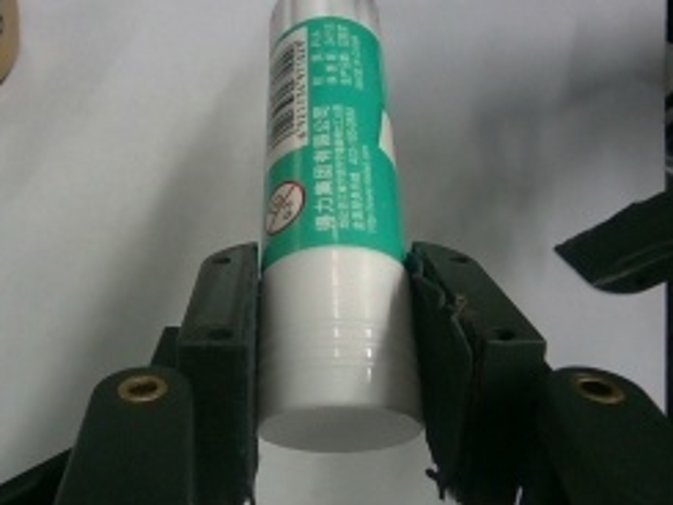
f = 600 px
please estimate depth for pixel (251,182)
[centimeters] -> Measured from the camera, pixel (251,182) is 23.2 cm away.
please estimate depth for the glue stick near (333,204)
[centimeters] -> Measured from the camera, the glue stick near (333,204) is 8.6 cm away.
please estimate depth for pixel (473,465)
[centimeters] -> Measured from the camera, pixel (473,465) is 7.4 cm away.
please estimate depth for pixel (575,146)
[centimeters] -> Measured from the camera, pixel (575,146) is 29.8 cm away.
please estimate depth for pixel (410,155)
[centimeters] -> Measured from the camera, pixel (410,155) is 26.4 cm away.
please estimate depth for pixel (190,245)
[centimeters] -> Measured from the camera, pixel (190,245) is 21.1 cm away.
